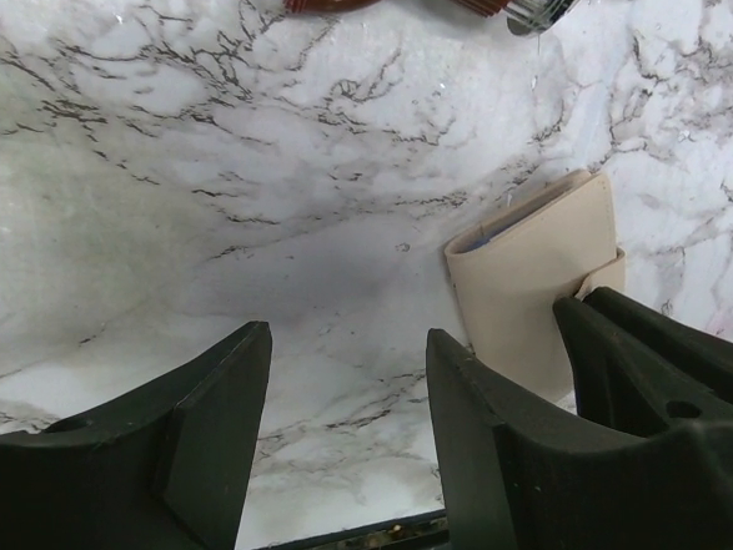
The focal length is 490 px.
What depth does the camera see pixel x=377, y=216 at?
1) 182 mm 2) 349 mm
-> 1
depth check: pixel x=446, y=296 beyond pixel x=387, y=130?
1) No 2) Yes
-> 2
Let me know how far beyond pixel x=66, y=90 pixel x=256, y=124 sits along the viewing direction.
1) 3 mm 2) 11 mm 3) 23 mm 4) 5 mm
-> 3
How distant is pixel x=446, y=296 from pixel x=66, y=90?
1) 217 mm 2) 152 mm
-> 2
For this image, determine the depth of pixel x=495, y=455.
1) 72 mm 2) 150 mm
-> 1
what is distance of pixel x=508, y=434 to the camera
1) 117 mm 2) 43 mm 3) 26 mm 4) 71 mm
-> 4
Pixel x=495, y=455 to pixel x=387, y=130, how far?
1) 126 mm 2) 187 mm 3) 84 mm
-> 1
